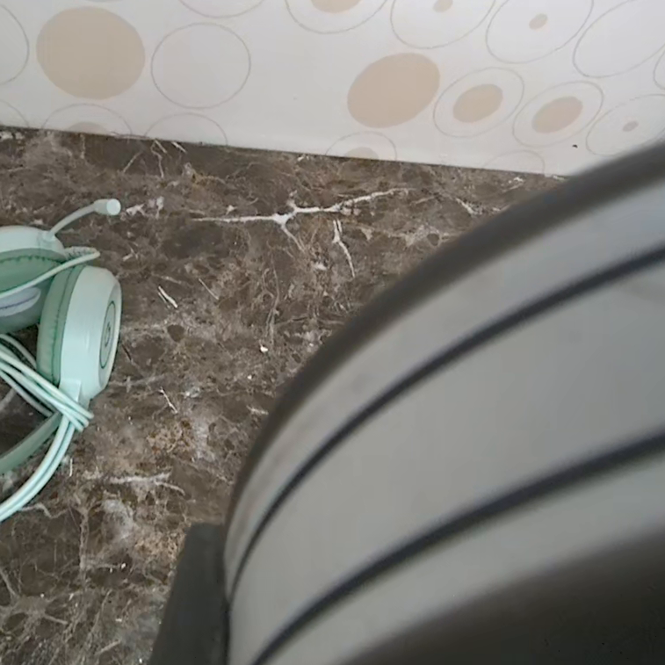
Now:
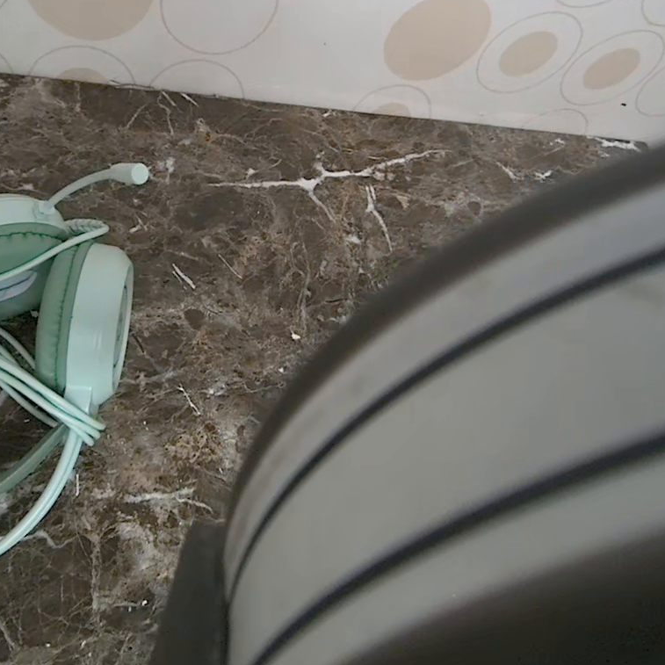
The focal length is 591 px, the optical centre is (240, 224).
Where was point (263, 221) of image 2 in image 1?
[239, 251]
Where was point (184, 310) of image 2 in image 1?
[167, 325]
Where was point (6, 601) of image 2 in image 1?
[9, 558]
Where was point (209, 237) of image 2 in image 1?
[191, 264]
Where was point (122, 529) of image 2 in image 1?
[107, 504]
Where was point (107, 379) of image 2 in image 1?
[94, 376]
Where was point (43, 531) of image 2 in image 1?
[41, 504]
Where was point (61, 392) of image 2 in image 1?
[57, 384]
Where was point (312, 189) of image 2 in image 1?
[284, 223]
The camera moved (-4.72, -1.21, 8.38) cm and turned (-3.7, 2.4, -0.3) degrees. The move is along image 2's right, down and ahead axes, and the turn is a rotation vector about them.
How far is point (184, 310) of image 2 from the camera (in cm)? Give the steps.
Match in image 1: (167, 325)
Lens distortion: small
With the camera's turn undone = (167, 325) rotated by (3.7, -2.4, 0.3) degrees = (142, 286)
Disparity in x = 142 − 184 = -42 px
Pixels from centre = 142 − 240 = -98 px
Depth = (focal length × move right − pixels from centre × move ahead) / disparity = (591 × (-4.72) − (-98) × 8.38) / (-42) = (-2789.52 − (-821.24)) / (-42) = -1968.28 / (-42) = 46.9 cm
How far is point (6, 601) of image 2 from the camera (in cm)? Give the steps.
Match in image 1: (9, 558)
Lens distortion: small, but non-square pixels can throw off triangulation
Estimated depth ≈ 35.1 cm
